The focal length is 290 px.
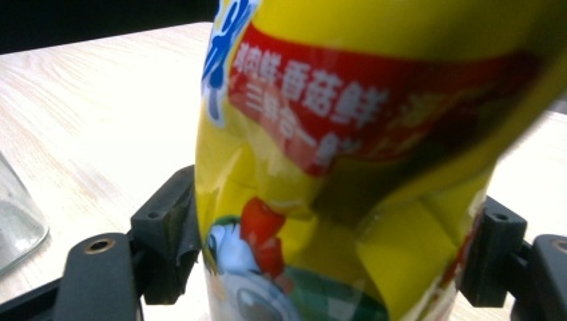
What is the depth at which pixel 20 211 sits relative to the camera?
164 mm

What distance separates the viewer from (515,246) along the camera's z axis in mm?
70

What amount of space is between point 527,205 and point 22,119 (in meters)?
0.437

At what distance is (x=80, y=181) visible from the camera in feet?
0.693

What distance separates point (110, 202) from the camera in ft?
0.637

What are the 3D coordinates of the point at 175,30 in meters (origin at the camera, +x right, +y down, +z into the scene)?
(-0.200, -0.243, 0.539)

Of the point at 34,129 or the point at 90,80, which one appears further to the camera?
the point at 90,80

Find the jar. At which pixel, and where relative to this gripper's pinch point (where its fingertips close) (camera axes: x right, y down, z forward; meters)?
[16,226], offset (-0.155, 0.030, 0.046)

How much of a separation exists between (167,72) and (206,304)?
0.321 meters

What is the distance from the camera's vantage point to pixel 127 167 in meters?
0.224

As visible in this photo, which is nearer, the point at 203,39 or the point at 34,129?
the point at 34,129

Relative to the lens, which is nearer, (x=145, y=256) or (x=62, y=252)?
(x=145, y=256)

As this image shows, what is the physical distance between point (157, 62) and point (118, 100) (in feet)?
0.389

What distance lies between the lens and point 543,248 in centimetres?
6.4

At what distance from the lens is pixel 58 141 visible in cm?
25.3

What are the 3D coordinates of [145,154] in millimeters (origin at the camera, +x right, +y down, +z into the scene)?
(-113, -5, 237)

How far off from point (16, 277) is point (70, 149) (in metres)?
0.123

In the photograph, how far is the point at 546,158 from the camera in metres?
0.243
